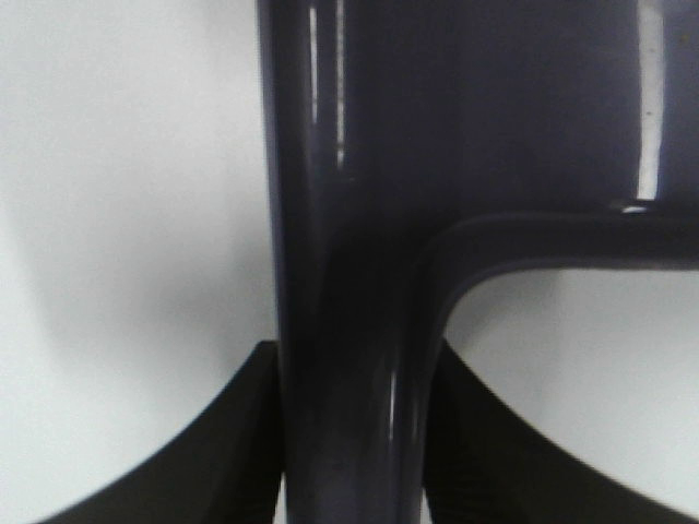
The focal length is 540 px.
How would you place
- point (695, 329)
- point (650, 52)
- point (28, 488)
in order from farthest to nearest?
1. point (28, 488)
2. point (695, 329)
3. point (650, 52)

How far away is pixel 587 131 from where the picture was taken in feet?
0.385

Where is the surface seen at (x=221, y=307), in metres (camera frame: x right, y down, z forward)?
(-0.031, 0.017, 0.134)

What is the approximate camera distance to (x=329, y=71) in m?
0.111

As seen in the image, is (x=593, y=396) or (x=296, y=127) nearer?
(x=296, y=127)

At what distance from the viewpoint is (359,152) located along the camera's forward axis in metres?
0.117

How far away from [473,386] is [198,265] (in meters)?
0.070

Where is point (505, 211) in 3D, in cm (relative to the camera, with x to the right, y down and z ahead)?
(3.6, -0.6, 12.3)

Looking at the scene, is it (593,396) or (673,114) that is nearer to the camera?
(673,114)

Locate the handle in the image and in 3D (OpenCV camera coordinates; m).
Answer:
[350,274], at (0.001, 0.008, 0.125)

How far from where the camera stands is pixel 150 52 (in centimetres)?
11.2

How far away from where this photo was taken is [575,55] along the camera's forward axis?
112mm

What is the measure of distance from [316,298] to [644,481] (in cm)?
10.7

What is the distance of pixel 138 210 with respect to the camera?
125mm

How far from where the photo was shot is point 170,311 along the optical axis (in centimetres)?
13.5

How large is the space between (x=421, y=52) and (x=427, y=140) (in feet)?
0.059

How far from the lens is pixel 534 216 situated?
124mm
